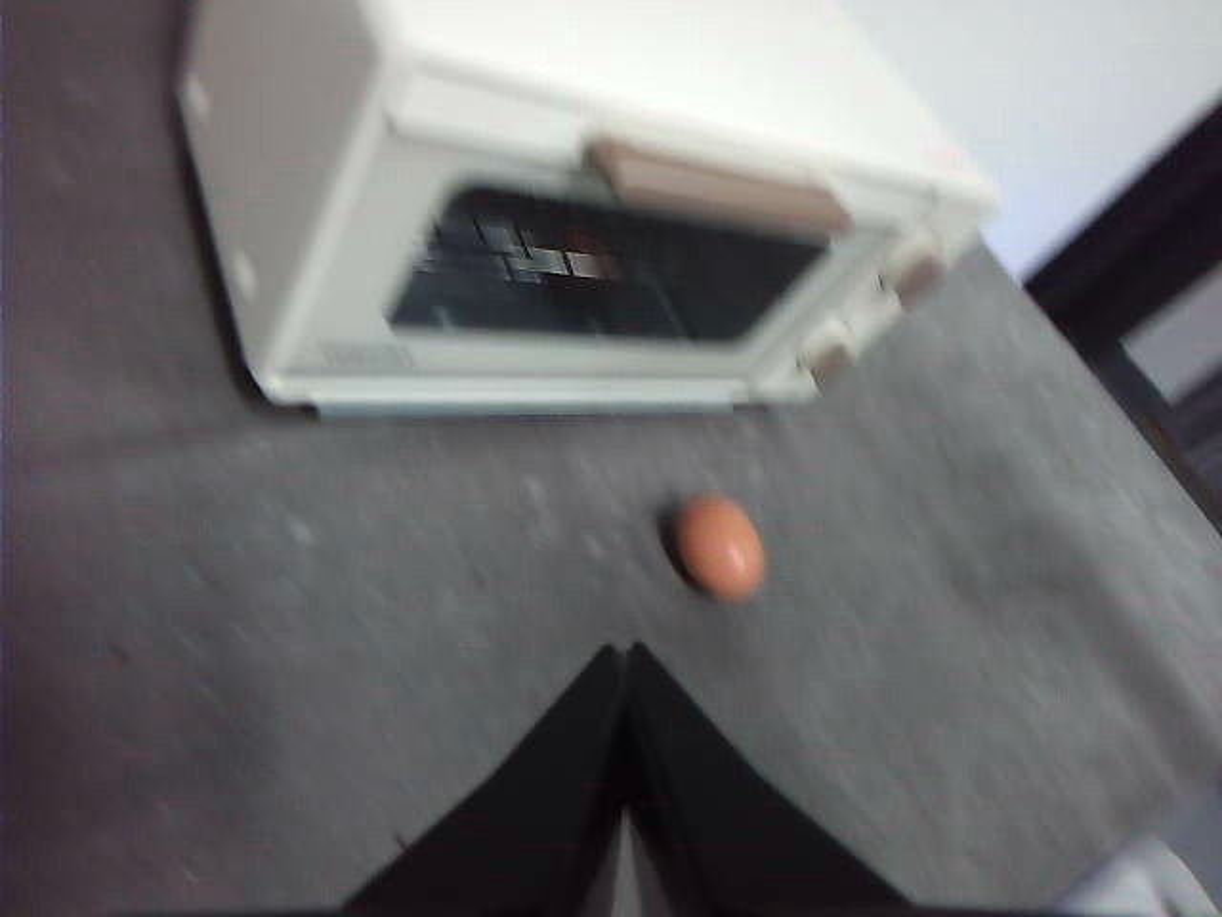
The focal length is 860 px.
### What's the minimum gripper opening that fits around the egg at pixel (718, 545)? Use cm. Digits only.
4.6

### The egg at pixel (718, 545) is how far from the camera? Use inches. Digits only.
18.4

